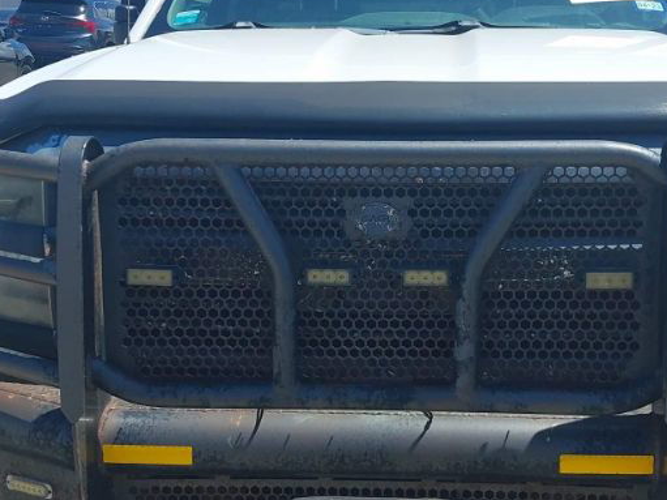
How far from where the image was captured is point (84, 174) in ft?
7.68

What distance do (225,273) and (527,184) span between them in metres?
0.68

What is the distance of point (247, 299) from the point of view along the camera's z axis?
242 centimetres

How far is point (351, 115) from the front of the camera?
94.5 inches

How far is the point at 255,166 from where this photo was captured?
2.33m

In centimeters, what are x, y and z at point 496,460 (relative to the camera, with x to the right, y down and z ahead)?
(33, 43, 226)

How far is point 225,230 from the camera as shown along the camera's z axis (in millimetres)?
2411

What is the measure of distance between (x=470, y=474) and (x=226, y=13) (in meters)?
2.27

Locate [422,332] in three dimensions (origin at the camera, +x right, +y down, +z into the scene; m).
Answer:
(0.19, 0.18, 2.38)

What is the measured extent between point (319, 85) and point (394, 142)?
336 millimetres

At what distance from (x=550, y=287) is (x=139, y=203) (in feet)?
2.98

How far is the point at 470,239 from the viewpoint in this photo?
2338 mm

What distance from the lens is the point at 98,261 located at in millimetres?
2415

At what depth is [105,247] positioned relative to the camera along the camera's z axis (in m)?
2.44

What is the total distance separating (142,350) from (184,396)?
6.1 inches

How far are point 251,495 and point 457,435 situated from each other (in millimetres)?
495

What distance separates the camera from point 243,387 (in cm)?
240

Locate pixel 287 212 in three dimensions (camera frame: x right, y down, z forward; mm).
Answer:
(-98, -82, 2384)
